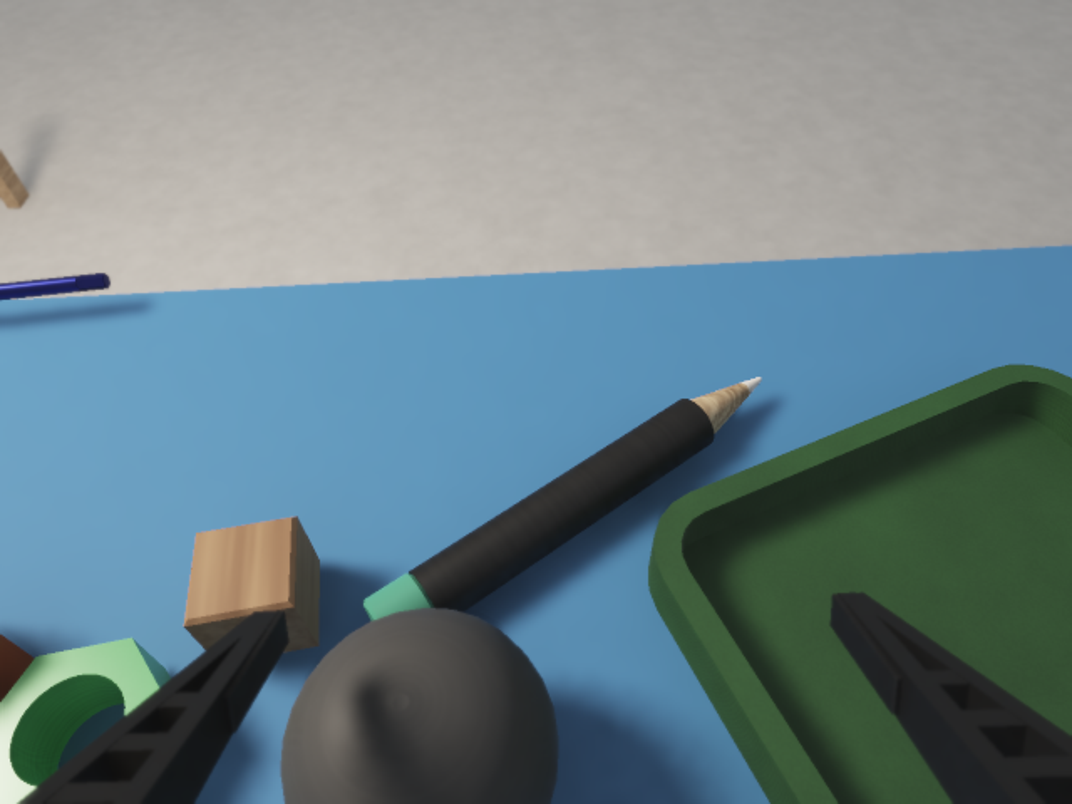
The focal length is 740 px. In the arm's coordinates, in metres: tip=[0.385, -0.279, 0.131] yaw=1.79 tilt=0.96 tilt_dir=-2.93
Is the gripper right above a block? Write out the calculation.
Block: pixel (255, 580)
Going straight down, the gripper lands at: (559, 741)
Gap right in the image ≈ -0.075 m
Gap up in the image ≈ 0.032 m
Image right, in the arm's axes = (cos(yaw), sin(yaw)) = (cos(1.79), sin(1.79)) = (-0.217, 0.976)
Image up, in the arm's axes = (-sin(yaw), cos(yaw)) = (-0.976, -0.217)
Move = gap right × image right + gap up × image up = -0.075 × (-0.217, 0.976) + 0.032 × (-0.976, -0.217) = (-0.015, -0.080) m
Goal = tip + move = (0.385, -0.279) + (-0.015, -0.080) = (0.370, -0.359) m
Distance to move = √((-0.015)² + (-0.080)²) = 0.081 m
Lined up (within 0.02 m)? 0.081 ≥ 0.02, so no
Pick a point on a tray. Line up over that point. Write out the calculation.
Tray: pixel (898, 533)
Going straight down, the gripper lands at: (559, 741)
Gap right in the image ≈ 0.100 m
Gap up in the image ≈ 0.054 m
Image right, in the arm's axes = (cos(yaw), sin(yaw)) = (cos(1.79), sin(1.79)) = (-0.217, 0.976)
Image up, in the arm's axes = (-sin(yaw), cos(yaw)) = (-0.976, -0.217)
Move = gap right × image right + gap up × image up = 0.100 × (-0.217, 0.976) + 0.054 × (-0.976, -0.217) = (-0.074, 0.086) m
Goal = tip + move = (0.385, -0.279) + (-0.074, 0.086) = (0.311, -0.193) m
Distance to move = √((-0.074)² + 0.086²) = 0.113 m
Lined up already (within 0.02 m)? 0.113 ≥ 0.02, so no
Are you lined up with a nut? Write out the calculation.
Nut: pixel (66, 706)
Going straight down, the gripper lands at: (559, 741)
Gap right in the image ≈ -0.120 m
Gap up in the image ≈ 0.008 m
Image right, in the arm's axes = (cos(yaw), sin(yaw)) = (cos(1.79), sin(1.79)) = (-0.217, 0.976)
Image up, in the arm's axes = (-sin(yaw), cos(yaw)) = (-0.976, -0.217)
Move = gap right × image right + gap up × image up = -0.120 × (-0.217, 0.976) + 0.008 × (-0.976, -0.217) = (0.018, -0.119) m
Goal = tip + move = (0.385, -0.279) + (0.018, -0.119) = (0.403, -0.398) m
Distance to move = √(0.018² + (-0.119)²) = 0.120 m
Lined up (within 0.02 m)? 0.120 ≥ 0.02, so no
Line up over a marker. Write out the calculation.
Marker: pixel (560, 508)
Going straight down, the gripper lands at: (559, 741)
Gap right in the image ≈ 0.002 m
Gap up in the image ≈ 0.057 m
Image right, in the arm's axes = (cos(yaw), sin(yaw)) = (cos(1.79), sin(1.79)) = (-0.217, 0.976)
Image up, in the arm's axes = (-sin(yaw), cos(yaw)) = (-0.976, -0.217)
Move = gap right × image right + gap up × image up = 0.002 × (-0.217, 0.976) + 0.057 × (-0.976, -0.217) = (-0.056, -0.010) m
Goal = tip + move = (0.385, -0.279) + (-0.056, -0.010) = (0.329, -0.289) m
Distance to move = √((-0.056)² + (-0.010)²) = 0.057 m
Lined up already (within 0.02 m)? 0.057 ≥ 0.02, so no
